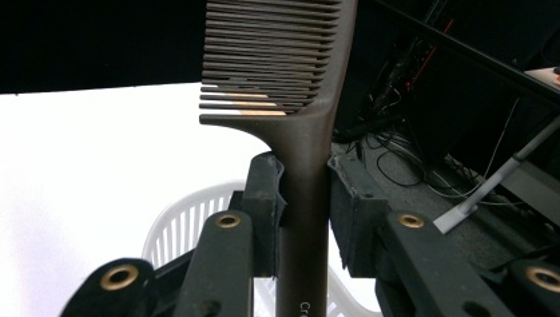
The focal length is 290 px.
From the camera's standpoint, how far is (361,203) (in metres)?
0.072

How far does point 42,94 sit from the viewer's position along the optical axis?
0.340m

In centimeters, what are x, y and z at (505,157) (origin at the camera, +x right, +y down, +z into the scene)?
(103.8, -0.6, 132.9)

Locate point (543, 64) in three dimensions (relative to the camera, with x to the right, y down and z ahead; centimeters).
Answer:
(102.8, -36.6, 113.3)

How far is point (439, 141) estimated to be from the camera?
1428 mm

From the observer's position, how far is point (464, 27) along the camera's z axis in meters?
1.369

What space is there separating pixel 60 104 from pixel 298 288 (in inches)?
14.71

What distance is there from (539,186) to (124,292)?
1.543 metres

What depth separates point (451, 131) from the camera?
1.362m

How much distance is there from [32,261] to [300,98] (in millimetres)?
239

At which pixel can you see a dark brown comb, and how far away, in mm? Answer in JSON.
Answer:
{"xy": [300, 99], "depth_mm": 91}

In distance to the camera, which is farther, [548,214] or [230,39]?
[548,214]

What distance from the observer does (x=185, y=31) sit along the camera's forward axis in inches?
27.17

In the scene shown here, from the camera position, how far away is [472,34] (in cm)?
131.4

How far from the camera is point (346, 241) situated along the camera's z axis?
7.9 cm

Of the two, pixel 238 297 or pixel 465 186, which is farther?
pixel 465 186

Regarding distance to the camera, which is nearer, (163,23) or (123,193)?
(123,193)

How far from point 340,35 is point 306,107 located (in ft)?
0.080
